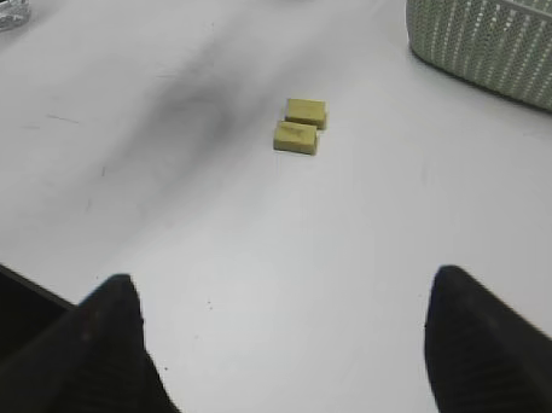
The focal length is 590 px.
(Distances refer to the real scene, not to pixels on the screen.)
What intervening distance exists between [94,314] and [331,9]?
509 millimetres

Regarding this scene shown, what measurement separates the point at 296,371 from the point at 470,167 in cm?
20.6

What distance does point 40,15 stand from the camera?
1.781 ft

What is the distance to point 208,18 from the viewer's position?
545 millimetres

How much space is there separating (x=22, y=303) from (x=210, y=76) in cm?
84.8

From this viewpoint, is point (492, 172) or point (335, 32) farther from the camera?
point (335, 32)

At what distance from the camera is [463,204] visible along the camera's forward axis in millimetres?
420

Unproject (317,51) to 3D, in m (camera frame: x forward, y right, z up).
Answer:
(0.520, 0.036, 0.137)

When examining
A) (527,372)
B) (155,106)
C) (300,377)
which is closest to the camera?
(527,372)

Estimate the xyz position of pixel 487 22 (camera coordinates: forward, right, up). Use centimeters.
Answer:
(43.9, 15.8, 13.8)

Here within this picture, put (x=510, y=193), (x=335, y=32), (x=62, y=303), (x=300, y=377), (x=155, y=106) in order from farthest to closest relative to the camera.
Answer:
1. (x=335, y=32)
2. (x=155, y=106)
3. (x=510, y=193)
4. (x=62, y=303)
5. (x=300, y=377)

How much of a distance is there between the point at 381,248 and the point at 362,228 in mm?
19

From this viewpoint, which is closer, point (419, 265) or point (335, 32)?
point (419, 265)

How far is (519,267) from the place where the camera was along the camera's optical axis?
38.9cm

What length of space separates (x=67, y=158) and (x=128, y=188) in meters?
0.06

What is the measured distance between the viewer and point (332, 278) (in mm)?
383

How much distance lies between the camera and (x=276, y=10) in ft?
1.82

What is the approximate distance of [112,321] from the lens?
0.10m

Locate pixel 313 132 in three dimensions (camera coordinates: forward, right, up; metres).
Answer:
(0.446, 0.028, 0.056)

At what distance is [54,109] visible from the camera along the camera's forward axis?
472 mm

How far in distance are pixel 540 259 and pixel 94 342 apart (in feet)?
1.19

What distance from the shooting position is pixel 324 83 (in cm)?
49.5
